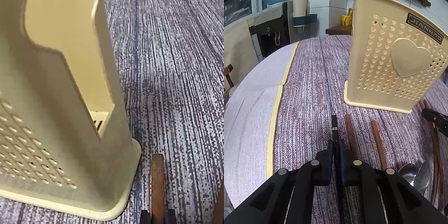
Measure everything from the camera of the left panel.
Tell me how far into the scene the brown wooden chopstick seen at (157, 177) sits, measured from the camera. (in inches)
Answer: Maybe 5.4 inches.
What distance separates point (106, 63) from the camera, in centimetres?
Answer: The camera is 11.5 centimetres from point (106, 63).
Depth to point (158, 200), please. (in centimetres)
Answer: About 12.3 centimetres.
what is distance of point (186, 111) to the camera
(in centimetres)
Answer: Somewhere near 18.2 centimetres.
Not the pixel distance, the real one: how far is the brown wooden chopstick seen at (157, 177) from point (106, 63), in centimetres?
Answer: It comes to 7.0 centimetres.
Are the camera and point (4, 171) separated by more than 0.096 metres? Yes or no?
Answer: yes
